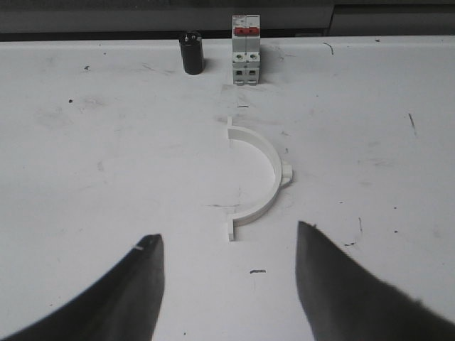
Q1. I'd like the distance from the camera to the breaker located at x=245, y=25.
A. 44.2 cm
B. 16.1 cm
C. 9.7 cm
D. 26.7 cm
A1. A

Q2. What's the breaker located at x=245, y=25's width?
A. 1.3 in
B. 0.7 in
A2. A

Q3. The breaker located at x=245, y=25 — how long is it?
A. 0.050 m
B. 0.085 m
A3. B

